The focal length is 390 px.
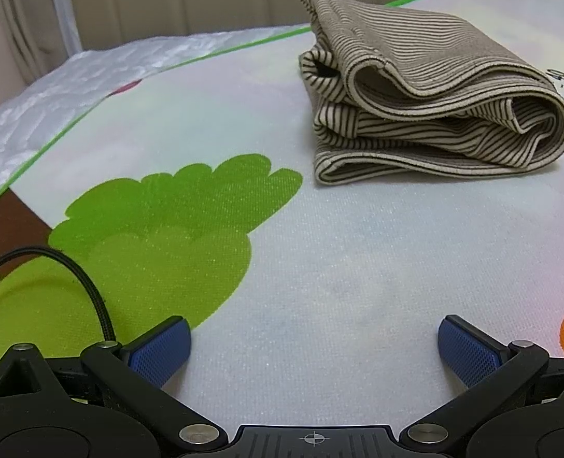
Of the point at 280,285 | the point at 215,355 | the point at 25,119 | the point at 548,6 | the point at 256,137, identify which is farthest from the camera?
the point at 25,119

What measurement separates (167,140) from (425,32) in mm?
220

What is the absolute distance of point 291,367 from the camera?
157mm

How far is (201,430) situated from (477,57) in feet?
0.75

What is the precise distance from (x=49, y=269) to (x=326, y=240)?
171 mm

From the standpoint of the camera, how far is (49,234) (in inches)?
9.61

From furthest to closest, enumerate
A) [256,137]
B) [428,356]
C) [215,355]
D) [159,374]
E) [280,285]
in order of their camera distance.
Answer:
[256,137] → [280,285] → [215,355] → [428,356] → [159,374]

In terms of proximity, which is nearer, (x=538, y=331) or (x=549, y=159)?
(x=538, y=331)

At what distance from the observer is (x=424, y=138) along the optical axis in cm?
20.7

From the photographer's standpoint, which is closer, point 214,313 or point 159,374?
point 159,374

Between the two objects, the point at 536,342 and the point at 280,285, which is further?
the point at 280,285

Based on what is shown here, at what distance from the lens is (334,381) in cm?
14.9

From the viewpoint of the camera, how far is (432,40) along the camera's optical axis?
21.7 cm

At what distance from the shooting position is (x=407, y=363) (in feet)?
0.48

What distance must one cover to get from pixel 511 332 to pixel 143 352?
0.481 ft

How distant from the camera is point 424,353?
149mm

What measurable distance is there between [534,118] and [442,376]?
15.8cm

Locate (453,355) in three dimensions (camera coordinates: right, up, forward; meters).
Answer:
(0.062, -0.047, 0.126)

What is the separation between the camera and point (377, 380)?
0.476 feet

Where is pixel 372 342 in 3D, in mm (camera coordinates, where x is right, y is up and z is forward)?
(38, -49, 158)

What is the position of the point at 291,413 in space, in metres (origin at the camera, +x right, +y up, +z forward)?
(0.003, -0.073, 0.142)

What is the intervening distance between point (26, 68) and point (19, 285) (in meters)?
1.49

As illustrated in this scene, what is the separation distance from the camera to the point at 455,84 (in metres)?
0.18
